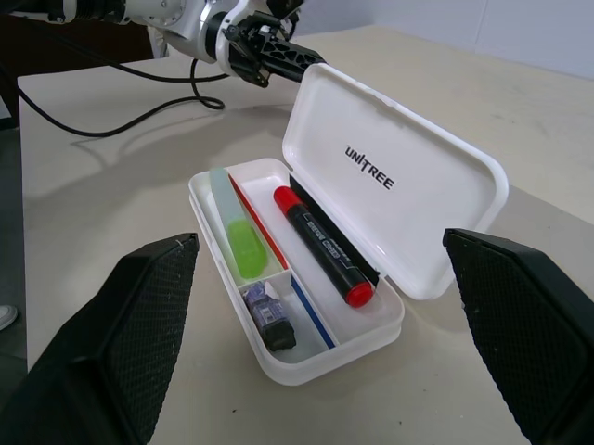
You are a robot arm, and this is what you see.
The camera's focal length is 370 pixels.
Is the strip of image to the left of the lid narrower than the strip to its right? no
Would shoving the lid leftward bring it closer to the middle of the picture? yes
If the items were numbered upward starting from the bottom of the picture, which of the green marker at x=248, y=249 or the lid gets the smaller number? the green marker
